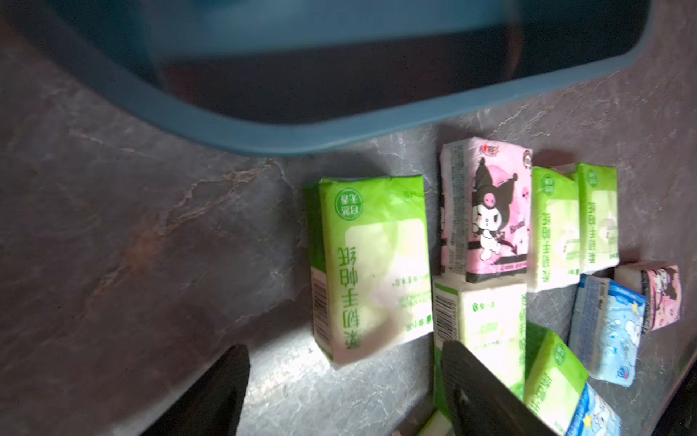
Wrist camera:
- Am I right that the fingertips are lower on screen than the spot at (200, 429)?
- no
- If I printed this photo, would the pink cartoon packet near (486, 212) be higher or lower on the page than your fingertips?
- higher
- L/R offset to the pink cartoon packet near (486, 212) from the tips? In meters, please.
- right by 0.075 metres
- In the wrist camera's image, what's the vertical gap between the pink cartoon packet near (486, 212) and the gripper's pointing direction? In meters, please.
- up by 0.031 metres
